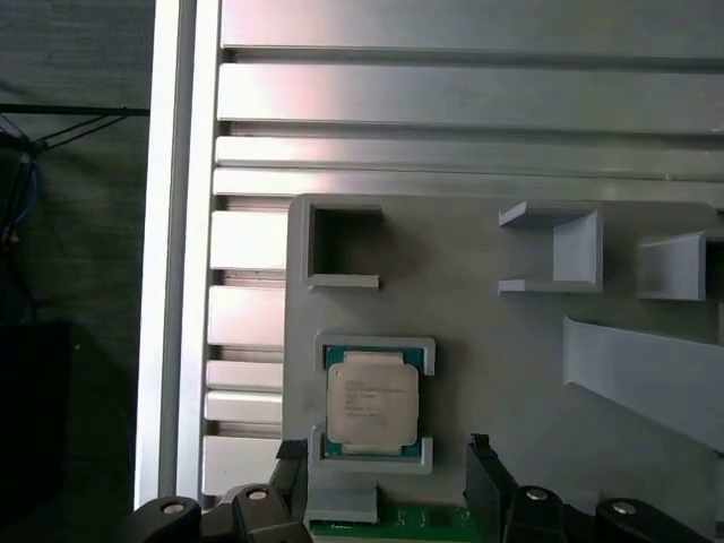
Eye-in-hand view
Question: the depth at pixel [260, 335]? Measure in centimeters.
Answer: 23.8 centimeters.

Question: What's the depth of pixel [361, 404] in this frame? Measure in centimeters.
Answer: 21.2 centimeters.

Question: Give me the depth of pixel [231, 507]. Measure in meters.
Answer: 0.107 meters.

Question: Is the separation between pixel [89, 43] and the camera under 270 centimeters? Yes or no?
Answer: Yes.

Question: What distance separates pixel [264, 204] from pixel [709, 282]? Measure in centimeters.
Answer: 22.1 centimeters.

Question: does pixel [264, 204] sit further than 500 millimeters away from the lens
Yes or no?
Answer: No.

